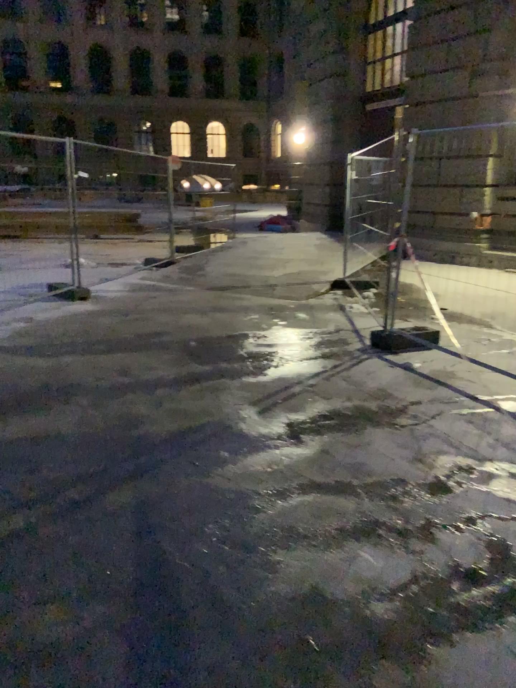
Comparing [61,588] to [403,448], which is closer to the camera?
[61,588]

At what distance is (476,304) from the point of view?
14.7 feet

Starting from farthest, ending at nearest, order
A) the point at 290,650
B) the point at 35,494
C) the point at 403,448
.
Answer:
the point at 403,448
the point at 35,494
the point at 290,650

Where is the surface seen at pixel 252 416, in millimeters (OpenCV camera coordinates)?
(-28, 528, 3768)

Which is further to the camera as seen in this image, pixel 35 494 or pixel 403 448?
pixel 403 448

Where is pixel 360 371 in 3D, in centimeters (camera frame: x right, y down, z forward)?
(84, 28, 466)

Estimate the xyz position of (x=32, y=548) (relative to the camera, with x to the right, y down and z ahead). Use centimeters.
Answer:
(-92, 87, 235)

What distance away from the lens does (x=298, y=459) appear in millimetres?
3191

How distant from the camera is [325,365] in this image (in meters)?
4.78

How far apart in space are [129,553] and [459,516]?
4.95 ft

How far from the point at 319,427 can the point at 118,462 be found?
1265 mm

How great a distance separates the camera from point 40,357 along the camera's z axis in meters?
4.80

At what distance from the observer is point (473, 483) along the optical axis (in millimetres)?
2955

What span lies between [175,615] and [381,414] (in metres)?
2.20

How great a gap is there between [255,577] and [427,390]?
2487 mm

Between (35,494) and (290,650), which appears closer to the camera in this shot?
(290,650)

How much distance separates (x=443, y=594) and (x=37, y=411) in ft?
8.85

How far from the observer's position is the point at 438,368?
4.80 m

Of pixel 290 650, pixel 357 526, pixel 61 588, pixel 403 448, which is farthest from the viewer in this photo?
pixel 403 448

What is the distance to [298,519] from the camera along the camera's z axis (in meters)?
2.62

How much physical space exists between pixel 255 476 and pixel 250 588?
0.88 m

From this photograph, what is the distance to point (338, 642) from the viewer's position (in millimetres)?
1908

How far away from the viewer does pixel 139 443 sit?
333 cm
